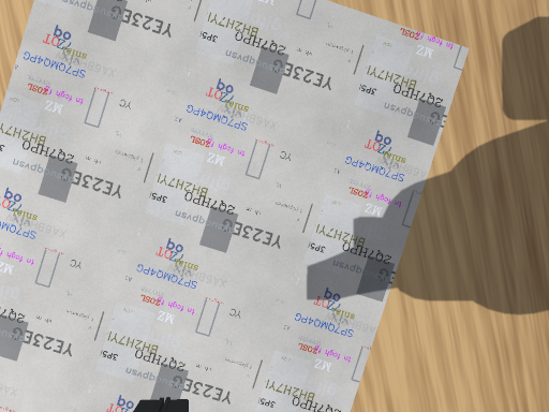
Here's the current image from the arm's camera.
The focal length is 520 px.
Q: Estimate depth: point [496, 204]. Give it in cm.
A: 26.1
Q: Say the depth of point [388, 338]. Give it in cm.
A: 26.2
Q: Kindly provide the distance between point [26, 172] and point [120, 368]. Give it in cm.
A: 10.8
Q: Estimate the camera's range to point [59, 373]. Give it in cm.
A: 25.7
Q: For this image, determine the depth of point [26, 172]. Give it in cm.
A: 25.2
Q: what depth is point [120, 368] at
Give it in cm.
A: 25.8
